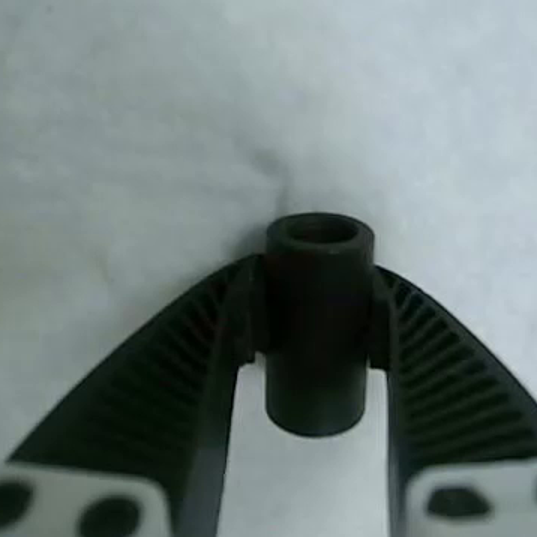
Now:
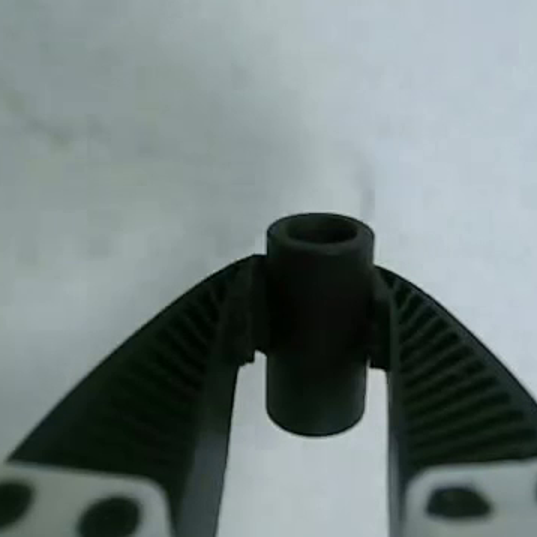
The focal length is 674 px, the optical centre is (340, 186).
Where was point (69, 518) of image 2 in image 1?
on the gripper
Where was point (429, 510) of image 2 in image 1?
on the gripper
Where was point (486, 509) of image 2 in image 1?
on the gripper
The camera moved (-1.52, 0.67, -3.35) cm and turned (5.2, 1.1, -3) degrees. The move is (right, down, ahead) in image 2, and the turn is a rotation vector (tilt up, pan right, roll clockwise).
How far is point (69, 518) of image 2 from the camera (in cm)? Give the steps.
Same point in image 1: it moves with the camera, so can't triangulate
Depth by eye ≈ 7.1 cm
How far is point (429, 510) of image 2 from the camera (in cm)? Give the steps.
Same point in image 1: it moves with the camera, so can't triangulate
Depth by eye ≈ 7.4 cm
